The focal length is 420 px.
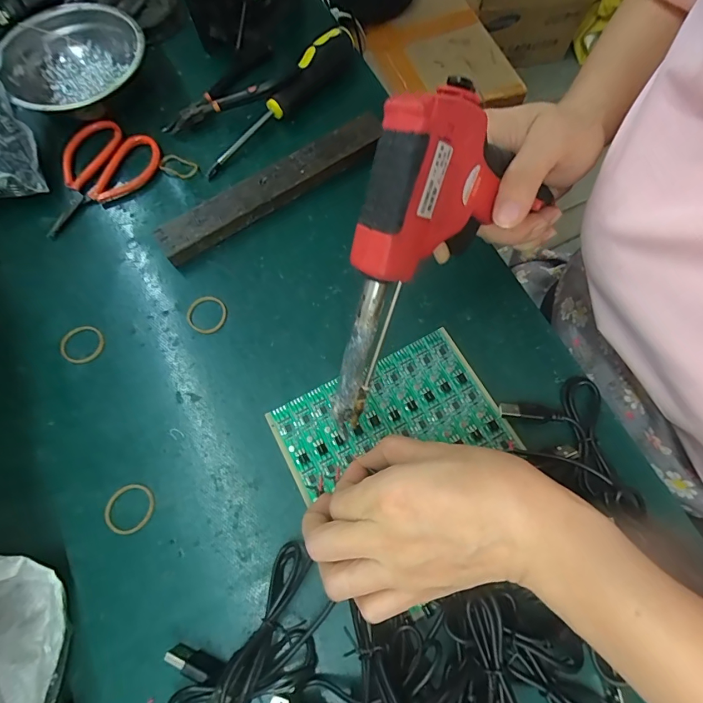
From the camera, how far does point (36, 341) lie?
1.031 ft

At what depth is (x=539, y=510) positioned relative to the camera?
19.2 cm

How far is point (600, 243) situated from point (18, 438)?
38.9 cm

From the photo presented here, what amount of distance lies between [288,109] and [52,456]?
33.4 centimetres

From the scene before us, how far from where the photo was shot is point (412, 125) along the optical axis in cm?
18.0

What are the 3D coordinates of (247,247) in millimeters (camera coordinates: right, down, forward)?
(-84, -84, 339)

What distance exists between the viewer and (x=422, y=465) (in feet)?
0.681

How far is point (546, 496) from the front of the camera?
0.197 metres

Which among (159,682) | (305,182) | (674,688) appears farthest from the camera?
(305,182)

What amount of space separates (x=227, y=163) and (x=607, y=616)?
1.320 feet

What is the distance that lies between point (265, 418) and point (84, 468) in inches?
4.88

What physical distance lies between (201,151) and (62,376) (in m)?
0.222

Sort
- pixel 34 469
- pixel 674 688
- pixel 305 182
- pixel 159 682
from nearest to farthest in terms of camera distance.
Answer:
pixel 674 688
pixel 159 682
pixel 34 469
pixel 305 182

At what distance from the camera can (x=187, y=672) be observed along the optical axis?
22.3 cm

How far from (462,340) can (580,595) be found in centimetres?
16.9

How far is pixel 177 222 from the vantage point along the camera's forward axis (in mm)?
330

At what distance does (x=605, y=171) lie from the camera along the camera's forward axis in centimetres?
23.2

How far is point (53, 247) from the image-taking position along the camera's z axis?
34.4 centimetres

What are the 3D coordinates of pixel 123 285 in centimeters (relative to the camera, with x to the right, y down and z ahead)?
(-17.9, -5.2, 33.2)

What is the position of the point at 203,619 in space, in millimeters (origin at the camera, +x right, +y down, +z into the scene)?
(-87, 159, 245)

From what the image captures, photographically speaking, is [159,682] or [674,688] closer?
[674,688]

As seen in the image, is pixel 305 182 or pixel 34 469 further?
pixel 305 182

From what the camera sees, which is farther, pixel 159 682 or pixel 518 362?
pixel 518 362
